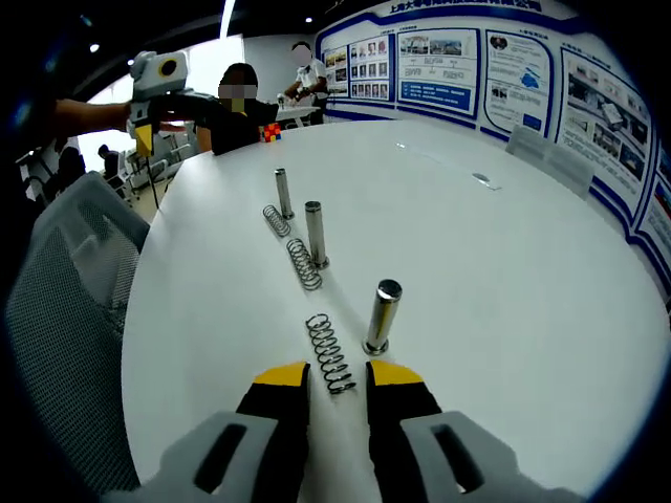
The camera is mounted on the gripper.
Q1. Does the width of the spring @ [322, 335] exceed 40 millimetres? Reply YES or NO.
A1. NO.

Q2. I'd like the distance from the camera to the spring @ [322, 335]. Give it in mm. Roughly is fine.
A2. Roughly 139 millimetres.

